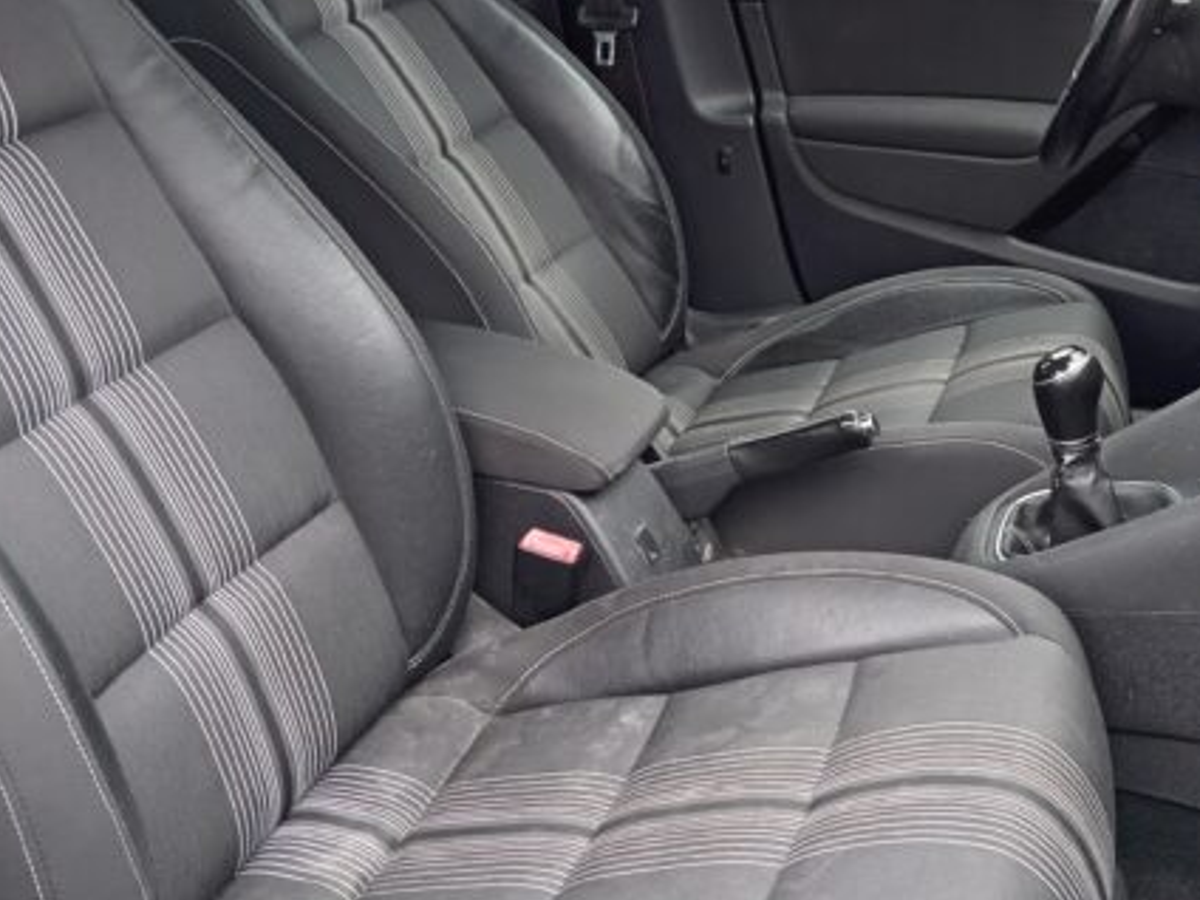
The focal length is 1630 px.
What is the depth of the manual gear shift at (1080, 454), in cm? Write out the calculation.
Endpoints: (1069, 346), (1069, 542)
Actual size: about 14.9 cm
Size in the image = 542 - 346 = 196 px
Distance from the camera = focal length * actual size / size in the image = 1630 * 14.9 / 196 = 123.9 cm
